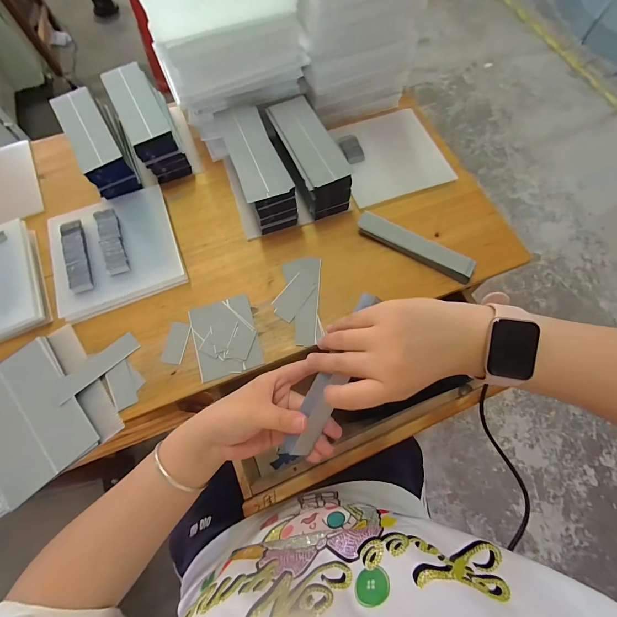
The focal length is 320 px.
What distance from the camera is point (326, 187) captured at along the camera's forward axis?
0.400 metres

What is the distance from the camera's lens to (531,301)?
1.246m

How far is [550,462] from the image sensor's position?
104.3cm

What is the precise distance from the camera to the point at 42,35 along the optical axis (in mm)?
1880

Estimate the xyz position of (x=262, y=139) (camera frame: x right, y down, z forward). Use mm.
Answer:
(-59, -217, 409)

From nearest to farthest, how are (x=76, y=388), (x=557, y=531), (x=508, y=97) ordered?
(x=76, y=388) → (x=557, y=531) → (x=508, y=97)

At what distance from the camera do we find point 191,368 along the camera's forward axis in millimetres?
385

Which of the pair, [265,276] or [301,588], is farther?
[265,276]

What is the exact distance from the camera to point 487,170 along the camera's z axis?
1531 millimetres

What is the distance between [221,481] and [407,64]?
67.7cm

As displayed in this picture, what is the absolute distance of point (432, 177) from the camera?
485mm

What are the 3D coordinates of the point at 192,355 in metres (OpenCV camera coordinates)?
(-0.142, 0.058, 0.389)

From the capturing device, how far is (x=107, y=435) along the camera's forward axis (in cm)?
35.6

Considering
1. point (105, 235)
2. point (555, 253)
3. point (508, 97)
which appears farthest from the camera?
point (508, 97)

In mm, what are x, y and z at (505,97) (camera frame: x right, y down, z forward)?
(1008, -1079, 1625)

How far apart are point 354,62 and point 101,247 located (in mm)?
432

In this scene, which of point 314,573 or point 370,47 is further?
point 370,47

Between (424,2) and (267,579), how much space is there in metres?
0.655

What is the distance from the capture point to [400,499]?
50.0 centimetres

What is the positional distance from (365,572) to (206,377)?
0.248 meters

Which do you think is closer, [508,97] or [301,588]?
[301,588]

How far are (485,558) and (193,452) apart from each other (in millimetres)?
242

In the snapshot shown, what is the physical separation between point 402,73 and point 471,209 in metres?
0.244
